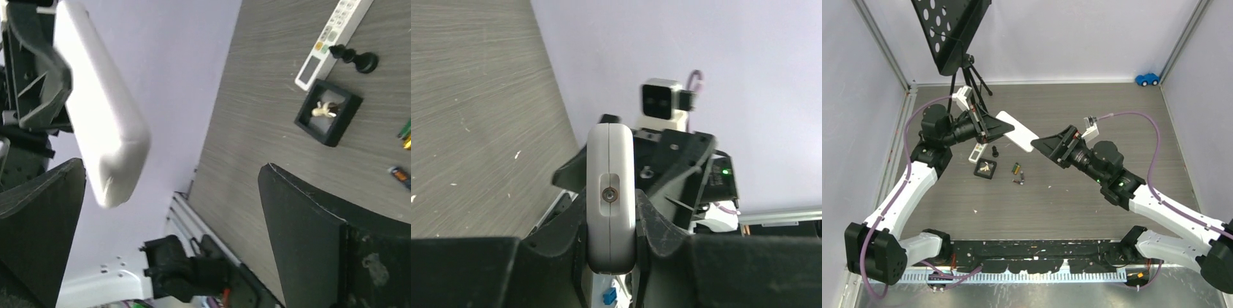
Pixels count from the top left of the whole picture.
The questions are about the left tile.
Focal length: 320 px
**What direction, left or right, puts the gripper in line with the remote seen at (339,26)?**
From what I can see, right.

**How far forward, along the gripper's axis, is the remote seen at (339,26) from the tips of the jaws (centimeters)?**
Around 28.3 centimeters to go.

